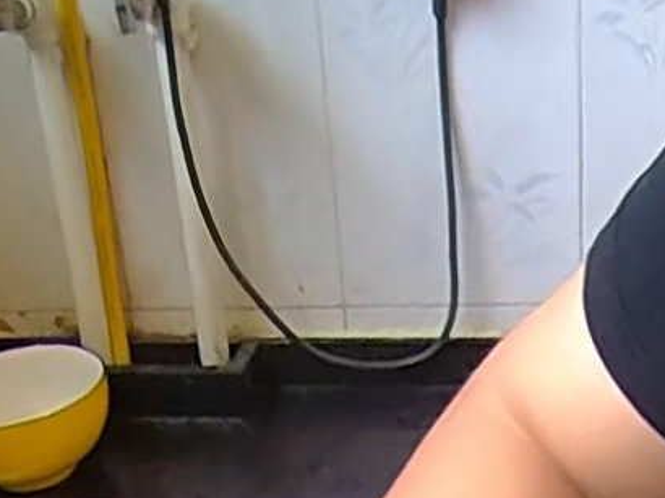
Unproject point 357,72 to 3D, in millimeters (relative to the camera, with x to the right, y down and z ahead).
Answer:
(20, -138, 787)

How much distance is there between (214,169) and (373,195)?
0.133 meters

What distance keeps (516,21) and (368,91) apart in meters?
0.123

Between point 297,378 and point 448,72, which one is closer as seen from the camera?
point 448,72

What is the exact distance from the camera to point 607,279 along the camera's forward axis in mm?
319

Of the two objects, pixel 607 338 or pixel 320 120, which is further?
pixel 320 120

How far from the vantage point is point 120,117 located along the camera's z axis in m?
0.797

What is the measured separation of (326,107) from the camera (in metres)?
0.803

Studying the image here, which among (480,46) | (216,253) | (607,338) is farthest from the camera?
(216,253)

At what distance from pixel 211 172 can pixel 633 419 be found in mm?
534

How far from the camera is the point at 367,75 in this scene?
788 mm

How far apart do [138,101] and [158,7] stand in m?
0.085

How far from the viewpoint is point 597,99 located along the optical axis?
78.5 cm

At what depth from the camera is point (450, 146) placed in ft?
2.637

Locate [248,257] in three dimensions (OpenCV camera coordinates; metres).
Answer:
(-0.071, 0.007, 0.859)

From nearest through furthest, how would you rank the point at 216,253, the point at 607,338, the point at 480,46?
the point at 607,338 < the point at 480,46 < the point at 216,253

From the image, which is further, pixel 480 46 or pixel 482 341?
pixel 482 341

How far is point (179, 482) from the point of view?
0.769 m

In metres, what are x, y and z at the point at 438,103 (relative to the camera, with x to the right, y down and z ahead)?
(0.085, -0.117, 0.815)

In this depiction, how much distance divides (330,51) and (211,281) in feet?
0.723

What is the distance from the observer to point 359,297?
0.882 meters

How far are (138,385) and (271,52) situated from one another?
0.963 ft

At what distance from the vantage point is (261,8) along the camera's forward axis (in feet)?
2.470
